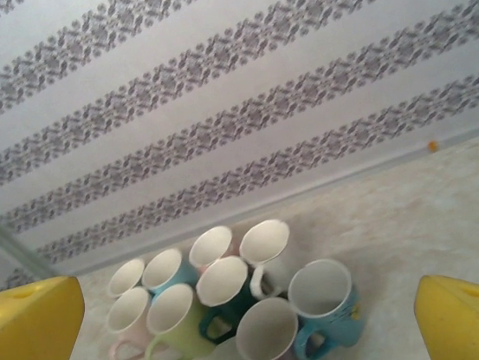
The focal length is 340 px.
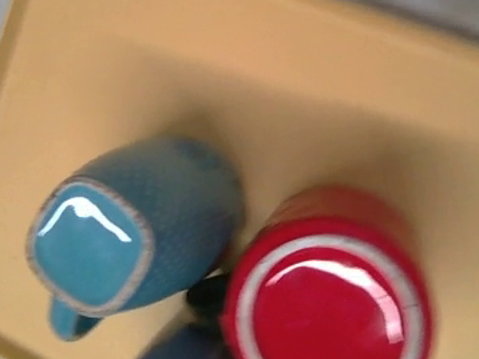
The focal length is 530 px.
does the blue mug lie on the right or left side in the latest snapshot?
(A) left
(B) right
A
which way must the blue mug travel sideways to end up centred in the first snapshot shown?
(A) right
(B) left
B
